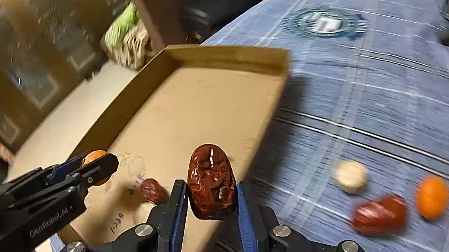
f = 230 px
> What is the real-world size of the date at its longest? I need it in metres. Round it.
0.04
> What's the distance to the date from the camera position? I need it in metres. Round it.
0.12
